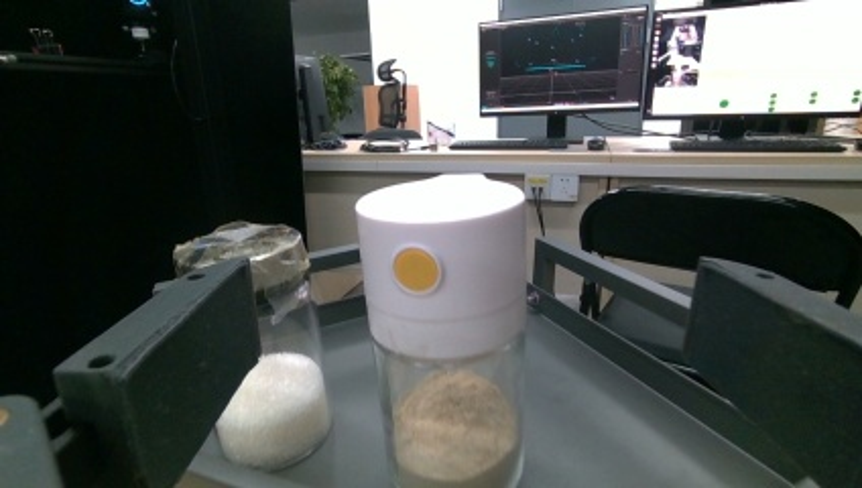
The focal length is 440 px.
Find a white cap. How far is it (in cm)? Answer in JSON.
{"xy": [444, 222], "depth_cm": 14.2}
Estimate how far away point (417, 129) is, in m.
3.188
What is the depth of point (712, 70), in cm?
146.8
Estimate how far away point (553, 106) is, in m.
1.741
